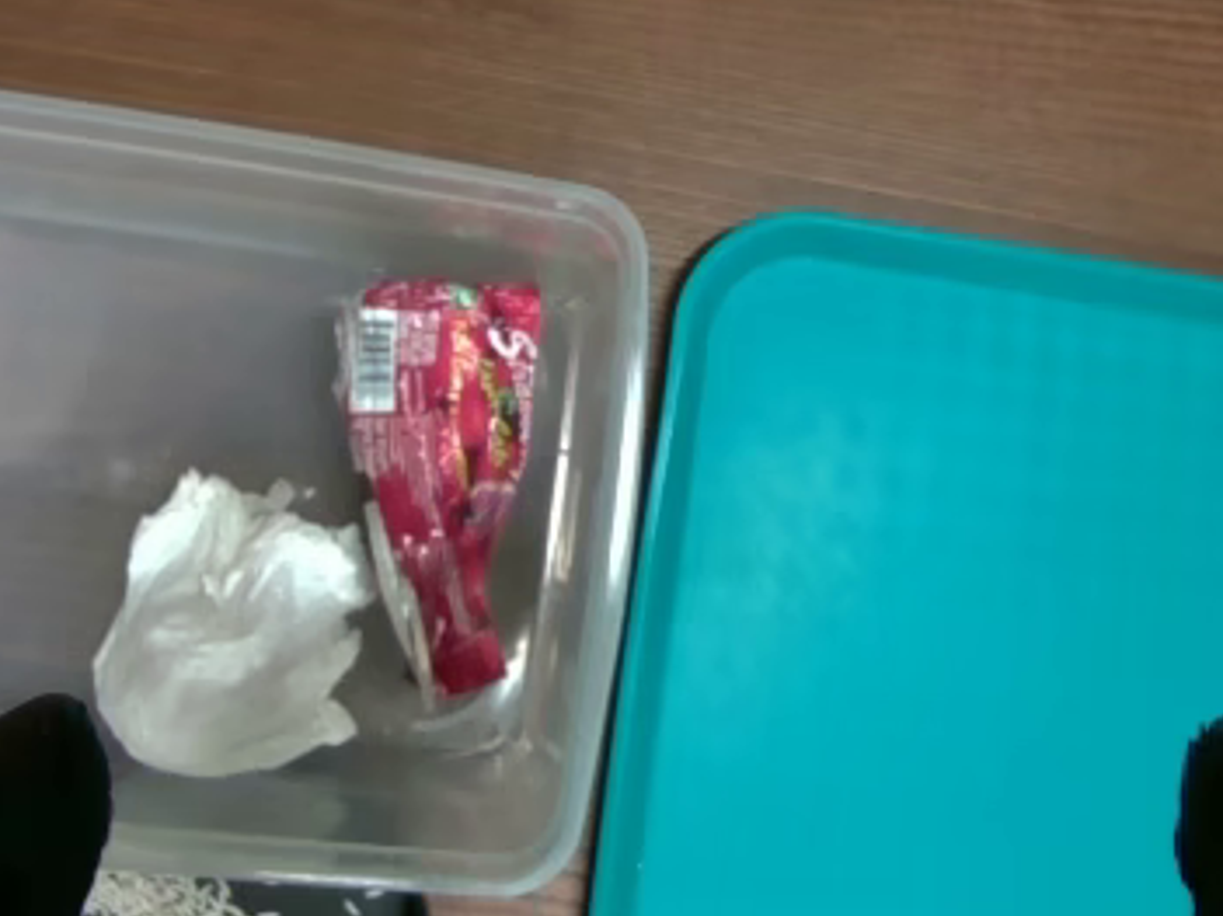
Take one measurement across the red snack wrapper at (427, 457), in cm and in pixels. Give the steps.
True span ~ 11.5 cm
Edges: (407, 644), (446, 284)
Span in the image = sqrt((446 - 407)**2 + (644 - 284)**2) = 362 px
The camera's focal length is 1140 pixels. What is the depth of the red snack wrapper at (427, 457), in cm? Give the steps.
Depth = focal length * true span / span in the image = 1140 * 11.5 / 362 = 36.2 cm
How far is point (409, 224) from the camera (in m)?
0.340
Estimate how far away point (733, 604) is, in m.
0.403
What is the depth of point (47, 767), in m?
0.086
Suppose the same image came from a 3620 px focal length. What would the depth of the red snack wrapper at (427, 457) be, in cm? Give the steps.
Depth = focal length * true span / span in the image = 3620 * 11.5 / 362 = 115.0 cm
